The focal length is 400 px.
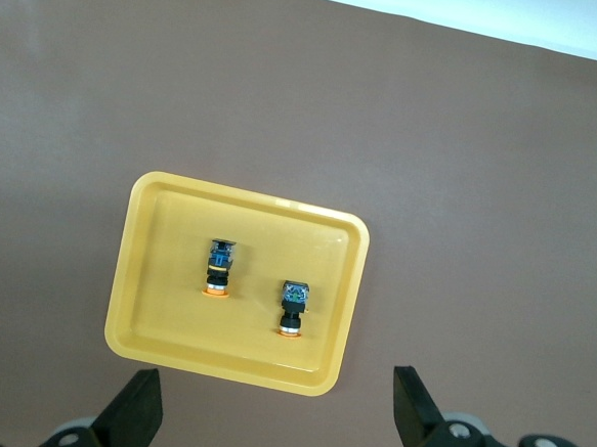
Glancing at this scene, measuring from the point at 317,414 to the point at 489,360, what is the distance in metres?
0.267

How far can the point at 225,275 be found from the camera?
0.539 metres

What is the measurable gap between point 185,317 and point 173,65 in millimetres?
361

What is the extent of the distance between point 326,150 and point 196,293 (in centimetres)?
27.8

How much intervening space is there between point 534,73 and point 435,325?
0.392 meters

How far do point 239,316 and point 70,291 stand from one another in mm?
248

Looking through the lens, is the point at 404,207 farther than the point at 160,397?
Yes

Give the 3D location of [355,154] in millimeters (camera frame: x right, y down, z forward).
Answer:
(82, -98, 567)

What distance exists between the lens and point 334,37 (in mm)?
563

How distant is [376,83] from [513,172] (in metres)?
0.236

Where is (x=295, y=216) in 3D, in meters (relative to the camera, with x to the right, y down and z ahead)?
(-0.004, -0.010, 0.561)

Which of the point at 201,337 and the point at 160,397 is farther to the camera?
the point at 201,337

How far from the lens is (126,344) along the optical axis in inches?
21.89

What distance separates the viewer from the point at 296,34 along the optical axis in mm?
562

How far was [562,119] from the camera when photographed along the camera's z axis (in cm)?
56.5

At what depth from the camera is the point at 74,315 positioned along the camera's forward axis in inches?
22.64

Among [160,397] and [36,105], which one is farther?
[36,105]

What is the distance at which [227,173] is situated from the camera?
56.8cm

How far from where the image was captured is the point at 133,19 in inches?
22.12

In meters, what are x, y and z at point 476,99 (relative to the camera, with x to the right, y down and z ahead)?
(0.255, -0.177, 0.565)

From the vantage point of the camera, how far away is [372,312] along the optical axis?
57.4 centimetres
